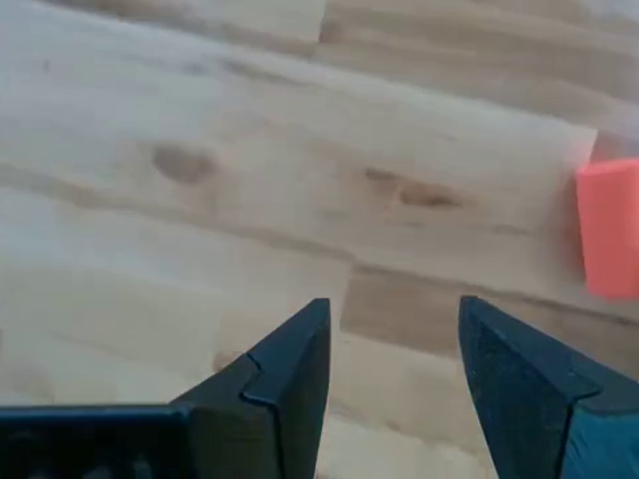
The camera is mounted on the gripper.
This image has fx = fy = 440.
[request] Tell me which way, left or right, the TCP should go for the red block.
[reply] right
